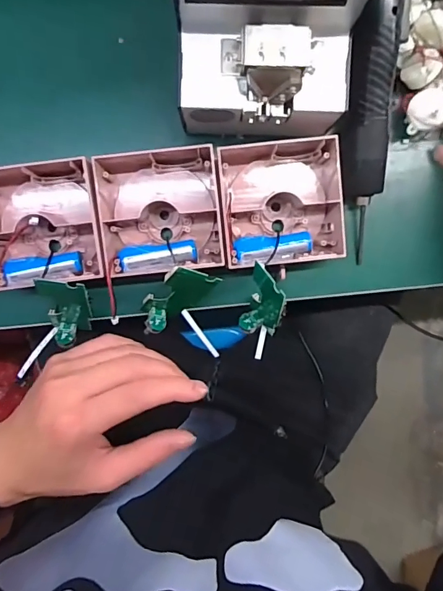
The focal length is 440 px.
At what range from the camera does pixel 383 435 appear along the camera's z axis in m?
1.20

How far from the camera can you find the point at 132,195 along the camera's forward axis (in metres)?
0.40

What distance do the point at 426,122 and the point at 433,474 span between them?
1.06 m

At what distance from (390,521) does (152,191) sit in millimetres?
1157

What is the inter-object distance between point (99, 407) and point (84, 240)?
0.19 m

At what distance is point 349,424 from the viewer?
585 millimetres

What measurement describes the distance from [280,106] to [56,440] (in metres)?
0.28

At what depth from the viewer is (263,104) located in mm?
329

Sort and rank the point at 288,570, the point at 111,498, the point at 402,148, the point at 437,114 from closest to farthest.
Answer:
the point at 288,570, the point at 111,498, the point at 437,114, the point at 402,148

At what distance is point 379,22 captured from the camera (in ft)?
1.11

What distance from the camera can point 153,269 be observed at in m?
0.39

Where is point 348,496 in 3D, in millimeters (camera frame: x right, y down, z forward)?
(344, 547, 1198)

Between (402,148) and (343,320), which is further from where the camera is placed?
(343,320)

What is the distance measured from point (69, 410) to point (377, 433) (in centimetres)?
111.6

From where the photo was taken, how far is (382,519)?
1.17 meters

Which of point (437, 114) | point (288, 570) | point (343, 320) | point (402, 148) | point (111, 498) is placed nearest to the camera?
point (288, 570)

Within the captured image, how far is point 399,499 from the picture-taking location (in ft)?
3.85

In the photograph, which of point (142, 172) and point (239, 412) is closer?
point (142, 172)

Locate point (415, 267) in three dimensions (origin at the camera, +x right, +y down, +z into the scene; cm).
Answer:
(18.6, -2.6, 42.2)

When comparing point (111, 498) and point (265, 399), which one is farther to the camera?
point (265, 399)

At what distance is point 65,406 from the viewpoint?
0.26 meters

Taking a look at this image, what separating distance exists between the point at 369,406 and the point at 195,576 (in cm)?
40.2

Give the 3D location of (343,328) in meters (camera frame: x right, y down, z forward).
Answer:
(0.155, 0.042, 0.559)
